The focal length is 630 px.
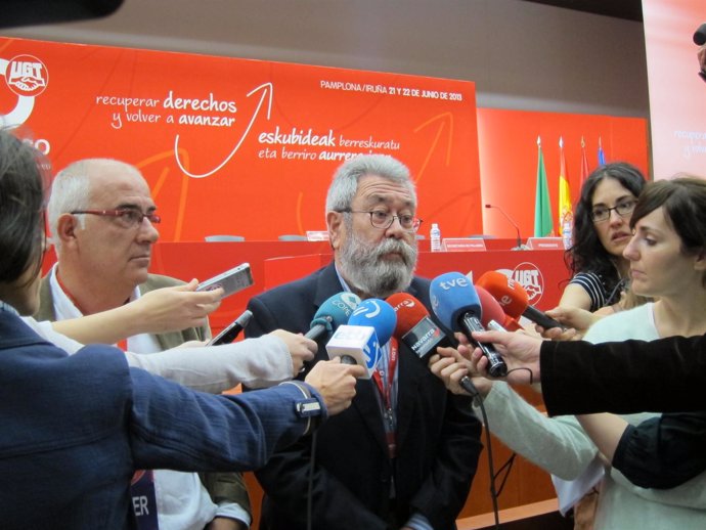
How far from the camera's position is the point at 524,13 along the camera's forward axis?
839 cm

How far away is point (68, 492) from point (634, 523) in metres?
1.24

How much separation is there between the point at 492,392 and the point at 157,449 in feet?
2.87

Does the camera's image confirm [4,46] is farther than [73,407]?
Yes

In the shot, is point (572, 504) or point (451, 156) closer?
point (572, 504)

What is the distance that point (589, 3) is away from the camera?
8.54m

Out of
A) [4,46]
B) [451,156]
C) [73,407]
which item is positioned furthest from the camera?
[451,156]

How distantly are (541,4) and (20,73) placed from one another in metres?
6.54

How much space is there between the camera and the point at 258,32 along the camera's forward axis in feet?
23.1

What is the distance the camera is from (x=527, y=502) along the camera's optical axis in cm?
249

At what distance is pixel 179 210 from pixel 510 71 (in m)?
4.89

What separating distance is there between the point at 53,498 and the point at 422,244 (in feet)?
14.0

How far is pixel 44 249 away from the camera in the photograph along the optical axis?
3.19 ft

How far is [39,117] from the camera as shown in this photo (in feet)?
17.8

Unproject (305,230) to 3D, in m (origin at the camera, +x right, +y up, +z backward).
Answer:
(-0.48, 0.34, -6.30)

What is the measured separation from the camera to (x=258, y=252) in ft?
13.7

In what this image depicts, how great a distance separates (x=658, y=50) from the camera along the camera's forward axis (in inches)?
237

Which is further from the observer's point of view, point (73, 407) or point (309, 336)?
point (309, 336)

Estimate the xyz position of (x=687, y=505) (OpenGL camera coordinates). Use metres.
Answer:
(0.75, -0.54, -1.40)

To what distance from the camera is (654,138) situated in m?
6.15

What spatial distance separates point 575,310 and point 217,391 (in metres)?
1.10

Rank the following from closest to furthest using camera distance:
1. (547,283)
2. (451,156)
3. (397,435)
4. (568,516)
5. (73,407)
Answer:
(73,407) < (397,435) < (568,516) < (547,283) < (451,156)

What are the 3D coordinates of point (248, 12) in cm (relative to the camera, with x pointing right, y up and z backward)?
(-118, 283, -702)
